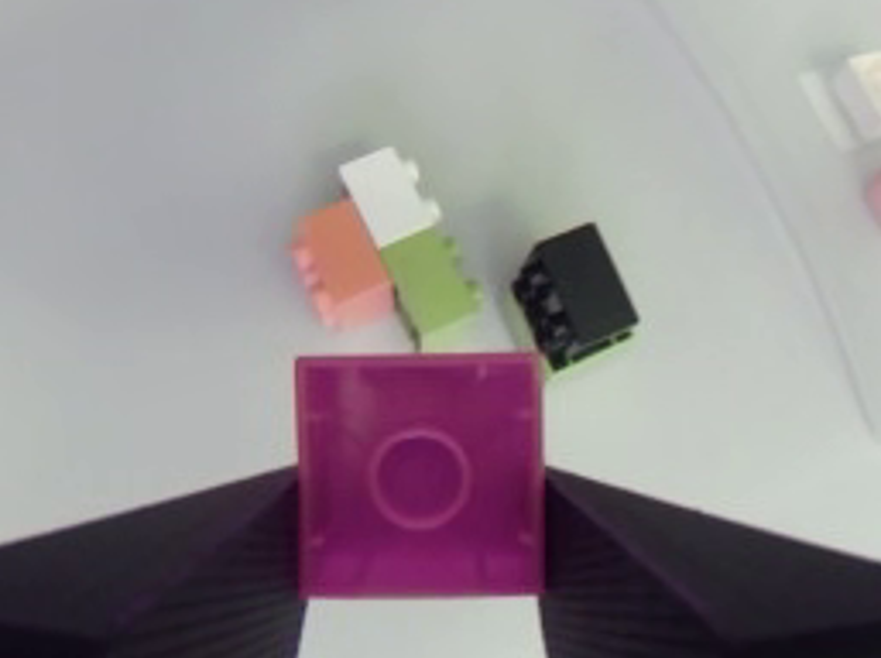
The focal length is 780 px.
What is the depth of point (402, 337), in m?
0.262
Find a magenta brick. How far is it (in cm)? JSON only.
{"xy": [419, 481], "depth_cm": 9.5}
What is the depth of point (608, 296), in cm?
21.2
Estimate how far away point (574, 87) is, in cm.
30.0
